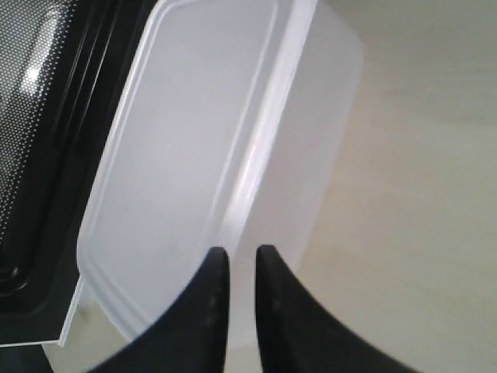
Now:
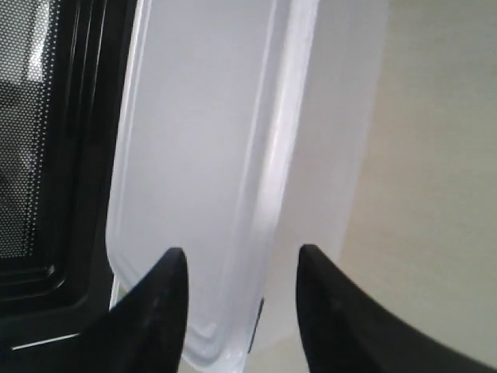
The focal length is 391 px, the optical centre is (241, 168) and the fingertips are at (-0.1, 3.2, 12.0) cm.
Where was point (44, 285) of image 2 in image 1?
[6, 286]
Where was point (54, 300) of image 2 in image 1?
[13, 304]
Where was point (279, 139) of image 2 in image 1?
[256, 152]
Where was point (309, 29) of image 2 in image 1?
[294, 66]
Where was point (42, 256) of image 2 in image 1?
[8, 257]
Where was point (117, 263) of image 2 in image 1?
[84, 263]
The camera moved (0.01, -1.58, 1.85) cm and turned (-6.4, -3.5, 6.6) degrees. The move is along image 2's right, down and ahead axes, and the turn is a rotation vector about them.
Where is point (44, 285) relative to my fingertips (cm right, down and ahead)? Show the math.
Match in image 1: (6, 286)
Lens distortion: small
With the camera's turn undone = (6, 286) rotated by (6.4, 3.5, -6.6) degrees = (55, 260)
Disparity in y = 260 − 285 = -25 px
Pixels from centre = 260 − 168 = 92 px
Depth = (focal length × move down − pixels from centre × move ahead) / disparity = (391 × (-1.58) − 92 × 1.85) / (-25) = (-617.78 − 170.2) / (-25) = -787.98 / (-25) = 31.5 cm
Right of the camera ≈ -15.7 cm
Down from the camera ≈ 9.3 cm
Offset = (right, down, depth) − fingertips = (-15.7, 9.3, 31.5) − (-0.1, 3.2, 12.0) = (-15.6, 6.1, 19.5) cm
Between the fingers? no
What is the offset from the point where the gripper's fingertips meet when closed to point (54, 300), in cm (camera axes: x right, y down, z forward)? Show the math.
Match in image 1: (13, 304)
Lens distortion: small
With the camera's turn undone = (13, 304) rotated by (6.4, 3.5, -6.6) degrees = (64, 275)
Disparity in y = 275 − 300 = -25 px
Pixels from centre = 275 − 168 = 107 px
Depth = (focal length × move down − pixels from centre × move ahead) / disparity = (391 × (-1.58) − 107 × 1.85) / (-25) = (-617.78 − 197.95) / (-25) = -815.73 / (-25) = 32.6 cm
Right of the camera ≈ -15.4 cm
Down from the camera ≈ 10.8 cm
Offset = (right, down, depth) − fingertips = (-15.4, 10.8, 32.6) − (-0.1, 3.2, 12.0) = (-15.3, 7.6, 20.6) cm
Between the fingers? no
